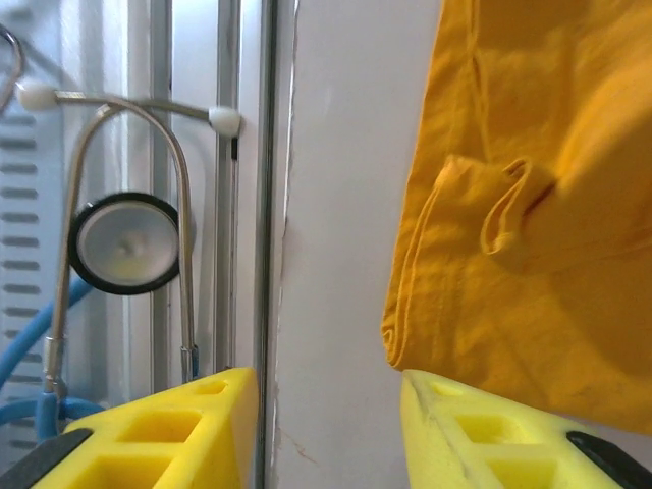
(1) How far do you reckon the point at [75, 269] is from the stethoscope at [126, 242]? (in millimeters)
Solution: I'd say 21 millimeters.
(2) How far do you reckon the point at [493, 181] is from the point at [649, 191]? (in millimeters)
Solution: I'd say 64 millimeters.
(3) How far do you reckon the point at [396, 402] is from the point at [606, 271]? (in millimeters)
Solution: I'd say 102 millimeters.
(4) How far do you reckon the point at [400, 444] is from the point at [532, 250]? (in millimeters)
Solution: I'd say 102 millimeters.
